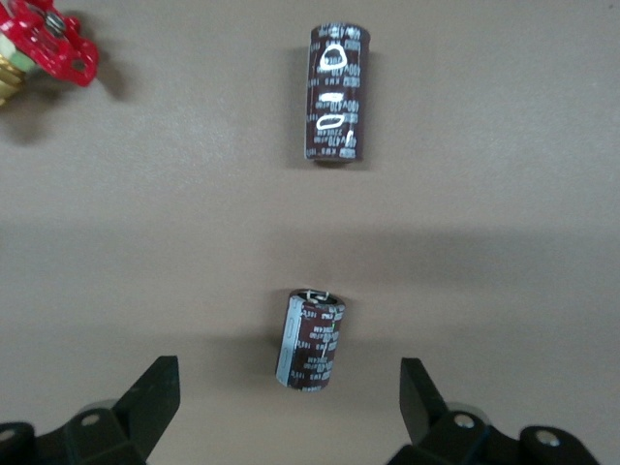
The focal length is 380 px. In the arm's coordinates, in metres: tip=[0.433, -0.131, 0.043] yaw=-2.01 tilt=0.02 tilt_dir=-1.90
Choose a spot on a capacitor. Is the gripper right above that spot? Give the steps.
Capacitor: at (315, 312)
Spot straight below the gripper: (291, 356)
Gap right in the picture ≈ 0.013 m
Gap up in the picture ≈ 0.023 m
Picture right, in the arm's axes = (cos(yaw), sin(yaw)) = (cos(-2.01), sin(-2.01)) = (-0.425, -0.905)
Picture up, in the arm's axes = (-sin(yaw), cos(yaw)) = (0.905, -0.425)
Move = gap right * picture right + gap up * picture up = 0.013 * (-0.425, -0.905) + 0.023 * (0.905, -0.425) = (0.015, -0.022) m
Goal = tip + move = (0.433, -0.131) + (0.015, -0.022) = (0.448, -0.153) m
Distance to move = sqrt(0.015^2 + (-0.022)^2) = 0.027 m
Lined up (within 0.02 m)? 0.027 >= 0.02, so no
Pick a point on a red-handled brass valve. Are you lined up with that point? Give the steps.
Red-handled brass valve: at (40, 38)
Spot straight below the gripper: (291, 356)
Gap right in the picture ≈ -0.102 m
Gap up in the picture ≈ 0.148 m
Picture right, in the arm's axes = (cos(yaw), sin(yaw)) = (cos(-2.01), sin(-2.01)) = (-0.425, -0.905)
Picture up, in the arm's axes = (-sin(yaw), cos(yaw)) = (0.905, -0.425)
Move = gap right * picture right + gap up * picture up = -0.102 * (-0.425, -0.905) + 0.148 * (0.905, -0.425) = (0.177, 0.029) m
Goal = tip + move = (0.433, -0.131) + (0.177, 0.029) = (0.610, -0.102) m
Distance to move = sqrt(0.177^2 + 0.029^2) = 0.179 m
Lined up (within 0.02 m)? 0.179 >= 0.02, so no
